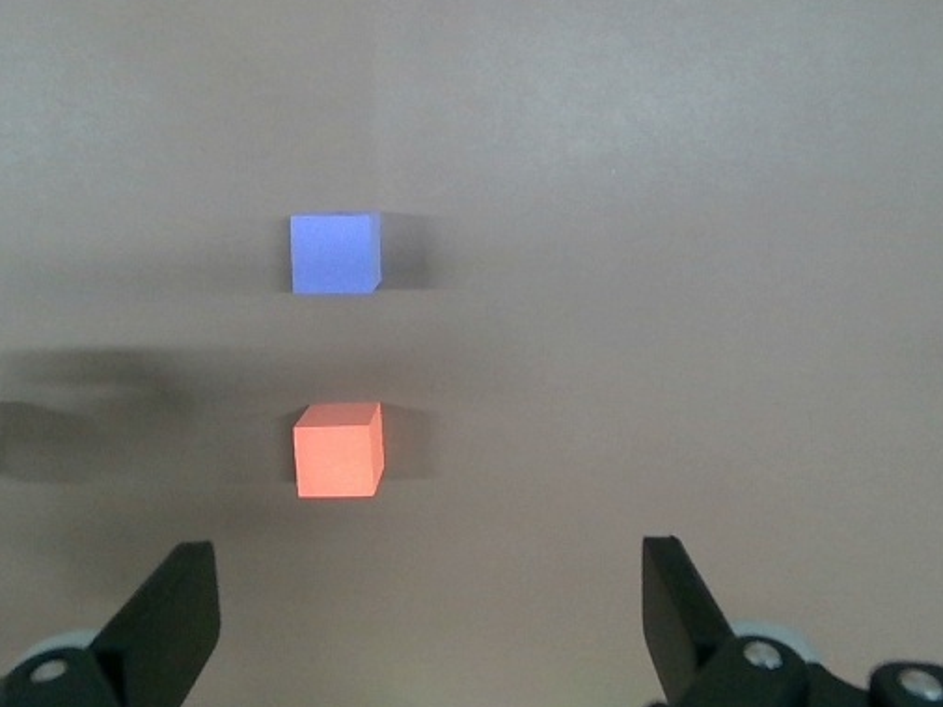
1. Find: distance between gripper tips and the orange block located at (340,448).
roughly 431 mm
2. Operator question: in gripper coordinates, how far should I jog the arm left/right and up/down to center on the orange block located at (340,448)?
96 mm to the left / 116 mm down
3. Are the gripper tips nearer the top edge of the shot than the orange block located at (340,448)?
no
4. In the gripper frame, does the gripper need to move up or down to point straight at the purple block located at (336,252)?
up
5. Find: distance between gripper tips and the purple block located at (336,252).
roughly 405 mm
